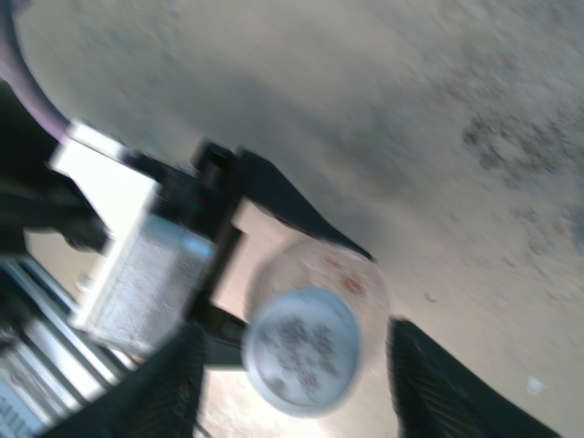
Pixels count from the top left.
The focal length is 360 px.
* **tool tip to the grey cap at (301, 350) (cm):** 0.9
